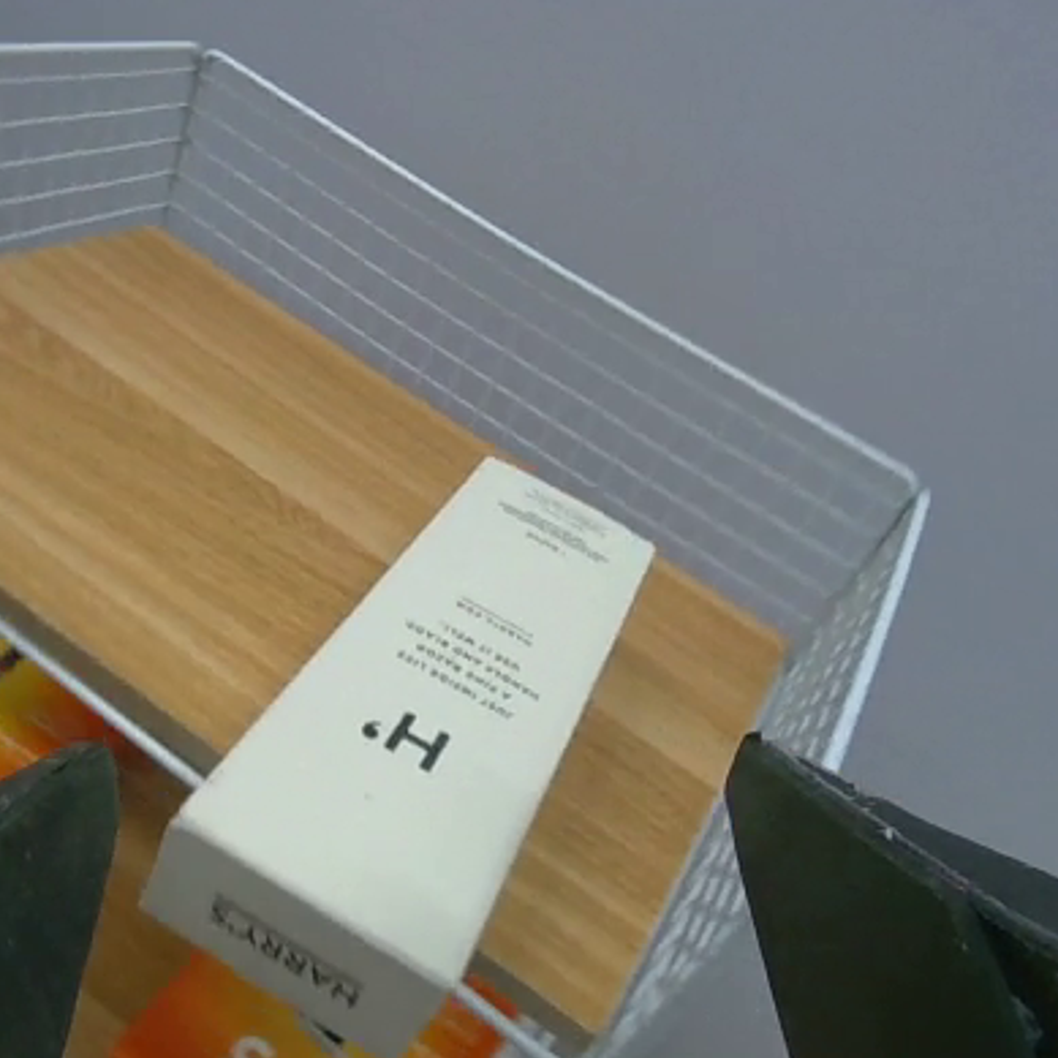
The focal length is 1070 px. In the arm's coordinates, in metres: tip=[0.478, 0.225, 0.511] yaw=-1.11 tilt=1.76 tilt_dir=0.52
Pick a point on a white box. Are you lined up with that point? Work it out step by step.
White box: pixel (338, 860)
Going straight down, the gripper lands at: (335, 968)
Offset right in the image ≈ -0.002 m
Offset up in the image ≈ 0.016 m
Image right, in the arm's axes = (cos(yaw), sin(yaw)) = (cos(-1.11), sin(-1.11)) = (0.445, -0.896)
Image up, in the arm's axes = (-sin(yaw), cos(yaw)) = (0.896, 0.445)
Move = offset right × image right + offset up × image up = -0.002 × (0.445, -0.896) + 0.016 × (0.896, 0.445) = (0.013, 0.009) m
Goal = tip + move = (0.478, 0.225) + (0.013, 0.009) = (0.491, 0.234) m
Length of the move = √(0.013² + 0.009²) = 0.016 m
Lined up (within 0.02 m)? 0.016 < 0.02, so yes
